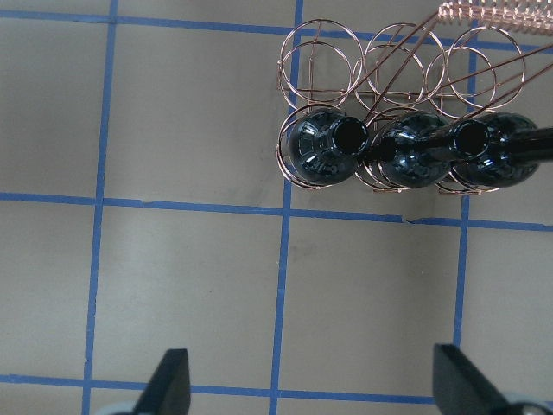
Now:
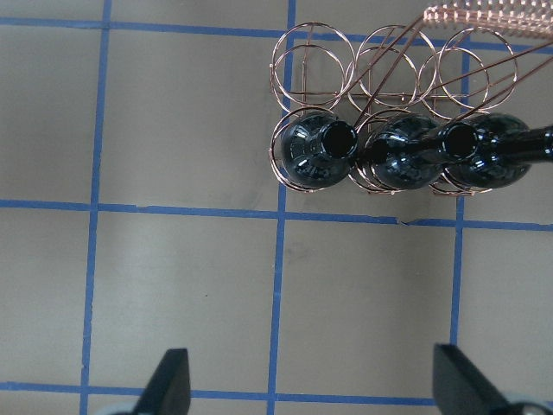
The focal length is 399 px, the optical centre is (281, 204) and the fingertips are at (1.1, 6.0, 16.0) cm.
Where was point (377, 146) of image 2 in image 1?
[385, 144]
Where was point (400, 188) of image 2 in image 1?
[407, 185]
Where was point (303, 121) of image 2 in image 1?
[312, 117]
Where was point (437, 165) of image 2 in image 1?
[445, 163]
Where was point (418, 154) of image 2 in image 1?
[427, 151]
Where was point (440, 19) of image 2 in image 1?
[454, 15]
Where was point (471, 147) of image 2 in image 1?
[482, 144]
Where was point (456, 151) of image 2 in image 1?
[467, 149]
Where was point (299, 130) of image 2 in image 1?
[307, 126]
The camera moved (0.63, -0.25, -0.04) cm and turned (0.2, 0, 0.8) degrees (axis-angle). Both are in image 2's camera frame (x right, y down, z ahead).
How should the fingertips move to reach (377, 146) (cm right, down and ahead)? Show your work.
In image 1: (385, 144)
Lens distortion: small
Without the rotation = (385, 144) rotated by (-0.2, 0, -0.8) degrees = (384, 144)
Disparity in x = 384 - 377 = 7 px, too small to triangulate
Depth ≈ 37.3 cm
Right of the camera = (x - centre x) × depth / focal length = (377 - 281) × 37.3 / 399 = 9.0 cm
Down from the camera = (y - centre y) × depth / focal length = (146 - 204) × 37.3 / 399 = -5.4 cm
From the fingertips = (right, down, depth) - fingertips = (9.0, -5.4, 37.3) - (1.1, 6.0, 16.0) = (7.9, -11.4, 21.3) cm
Would closing now pinch that exact spot? no
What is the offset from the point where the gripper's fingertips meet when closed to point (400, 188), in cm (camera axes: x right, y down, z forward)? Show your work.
In image 1: (407, 185)
Lens distortion: small
Without the rotation = (407, 185) rotated by (-0.2, 0, -0.8) degrees = (407, 185)
Disparity in x = 407 - 400 = 7 px, too small to triangulate
Depth ≈ 37.7 cm
Right of the camera = (x - centre x) × depth / focal length = (400 - 281) × 37.7 / 399 = 11.2 cm
Down from the camera = (y - centre y) × depth / focal length = (188 - 204) × 37.7 / 399 = -1.5 cm
From the fingertips = (right, down, depth) - fingertips = (11.2, -1.5, 37.7) - (1.1, 6.0, 16.0) = (10.1, -7.5, 21.7) cm
Would closing now pinch that exact spot? no
